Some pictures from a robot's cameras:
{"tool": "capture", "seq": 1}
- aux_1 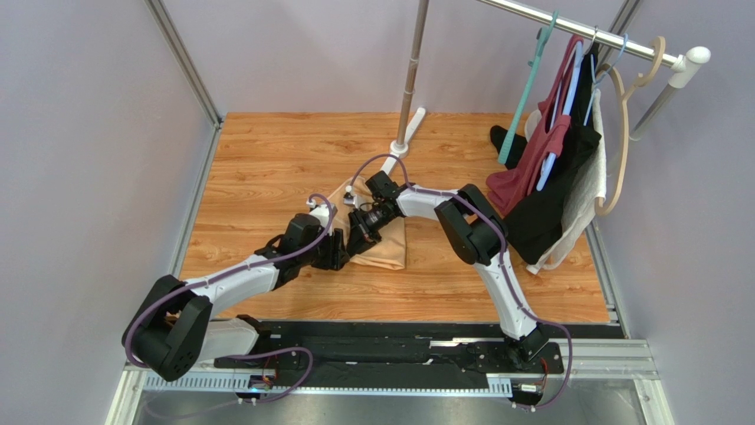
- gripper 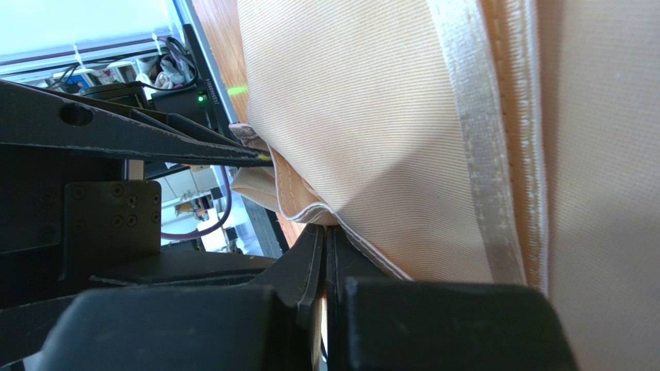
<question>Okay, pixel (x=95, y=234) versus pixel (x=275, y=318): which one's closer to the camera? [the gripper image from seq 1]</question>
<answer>The closer one is pixel (x=275, y=318).</answer>
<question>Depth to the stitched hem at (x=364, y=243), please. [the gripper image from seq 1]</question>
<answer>That's 11.0 cm.</answer>
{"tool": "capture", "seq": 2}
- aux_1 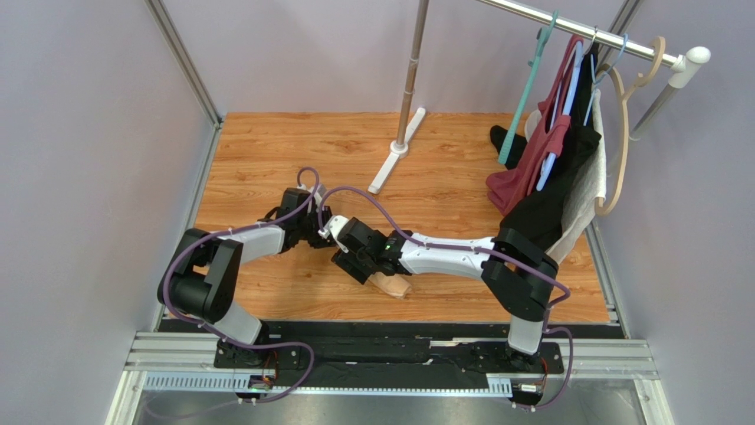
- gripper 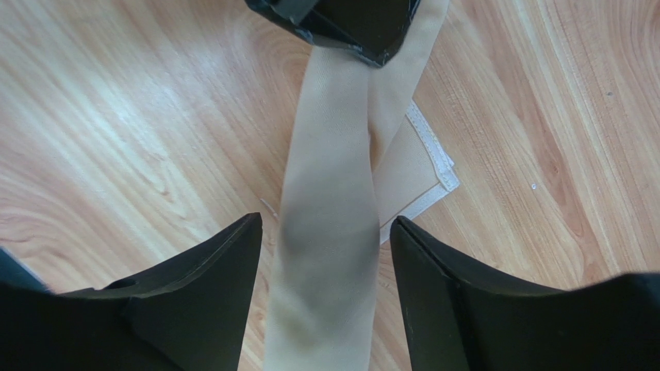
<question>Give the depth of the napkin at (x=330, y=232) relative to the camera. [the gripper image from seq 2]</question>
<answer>Roughly 13.1 cm.</answer>
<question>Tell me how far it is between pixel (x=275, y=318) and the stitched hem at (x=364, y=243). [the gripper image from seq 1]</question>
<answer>Around 7.4 cm, point to point.</answer>
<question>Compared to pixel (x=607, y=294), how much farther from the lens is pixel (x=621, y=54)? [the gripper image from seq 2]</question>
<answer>About 14.3 cm further away.</answer>
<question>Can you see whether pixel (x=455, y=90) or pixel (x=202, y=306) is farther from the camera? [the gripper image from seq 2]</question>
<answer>Pixel (x=455, y=90) lies farther out.</answer>
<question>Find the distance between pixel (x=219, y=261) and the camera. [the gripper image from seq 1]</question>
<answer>Maybe 15.5 cm.</answer>
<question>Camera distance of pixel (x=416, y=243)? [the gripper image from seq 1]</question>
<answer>Roughly 10.1 cm.</answer>
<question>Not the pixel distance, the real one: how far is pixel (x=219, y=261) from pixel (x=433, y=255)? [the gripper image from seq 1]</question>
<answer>I get 10.1 cm.</answer>
